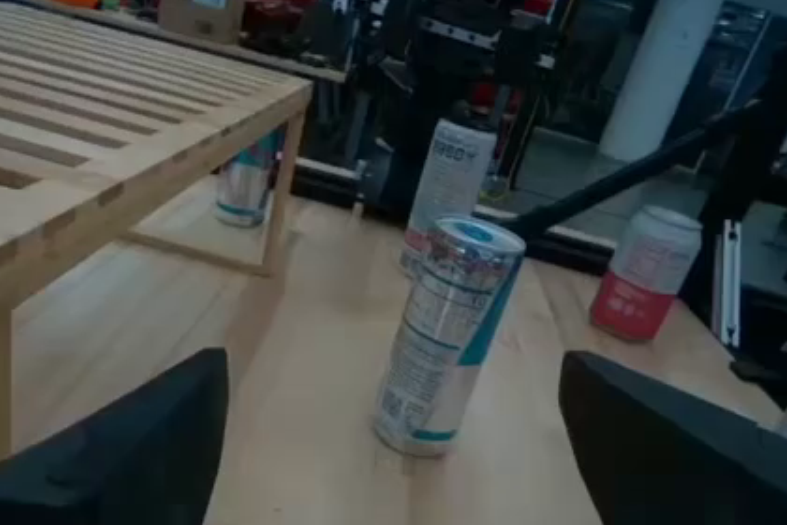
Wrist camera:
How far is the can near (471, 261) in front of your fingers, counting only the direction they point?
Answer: 7.7 in.
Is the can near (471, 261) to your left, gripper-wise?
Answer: No.
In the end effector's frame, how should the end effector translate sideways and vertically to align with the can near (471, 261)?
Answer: Right by 2.0 in; down by 1.7 in.
